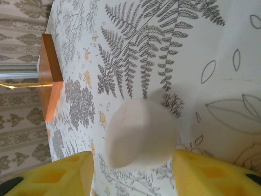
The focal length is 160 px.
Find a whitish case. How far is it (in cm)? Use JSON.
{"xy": [140, 139], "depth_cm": 9.2}
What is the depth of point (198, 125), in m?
0.09
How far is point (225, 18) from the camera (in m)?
0.07
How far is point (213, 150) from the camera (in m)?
0.08
